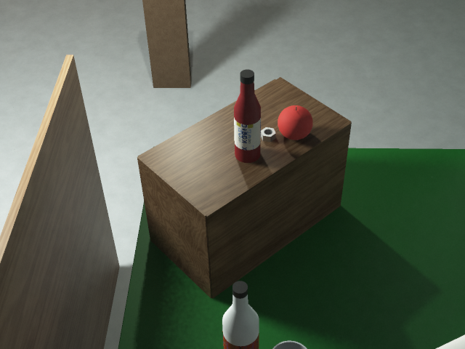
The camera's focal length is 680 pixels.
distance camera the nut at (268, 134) 1.62 m
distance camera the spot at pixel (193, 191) 1.51 m
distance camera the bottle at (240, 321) 1.36 m
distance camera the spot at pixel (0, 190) 2.81 m
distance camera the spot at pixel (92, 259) 2.10 m
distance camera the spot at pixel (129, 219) 2.68 m
